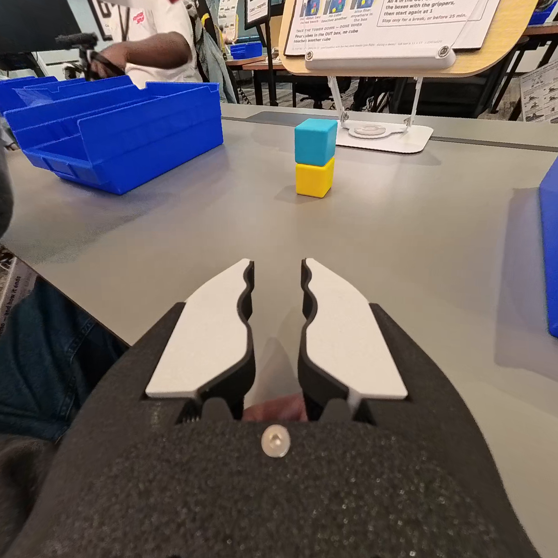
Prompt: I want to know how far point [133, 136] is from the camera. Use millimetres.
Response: Somewhere near 349 mm.

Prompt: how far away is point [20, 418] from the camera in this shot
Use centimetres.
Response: It's roughly 24.4 cm from the lens.

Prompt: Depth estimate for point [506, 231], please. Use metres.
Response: Close to 0.251 m.

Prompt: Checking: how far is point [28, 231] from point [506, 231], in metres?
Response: approx 0.580 m

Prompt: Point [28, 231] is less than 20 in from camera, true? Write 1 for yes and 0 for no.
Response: 1

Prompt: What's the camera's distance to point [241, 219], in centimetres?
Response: Point [241, 219] sits about 30.1 cm away.

